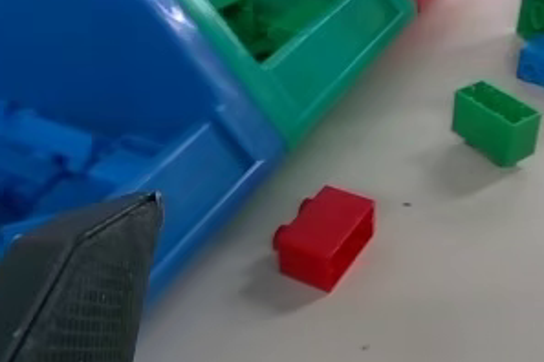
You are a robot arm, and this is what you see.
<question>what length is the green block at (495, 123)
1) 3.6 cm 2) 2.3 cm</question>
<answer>1)</answer>
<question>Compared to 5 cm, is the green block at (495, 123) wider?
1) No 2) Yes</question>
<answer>1)</answer>
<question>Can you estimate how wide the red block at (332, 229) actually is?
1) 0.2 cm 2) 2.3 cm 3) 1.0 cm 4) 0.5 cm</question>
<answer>2)</answer>
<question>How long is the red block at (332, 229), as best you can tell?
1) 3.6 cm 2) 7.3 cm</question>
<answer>1)</answer>
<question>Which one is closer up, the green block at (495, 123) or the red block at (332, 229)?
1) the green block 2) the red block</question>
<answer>2)</answer>
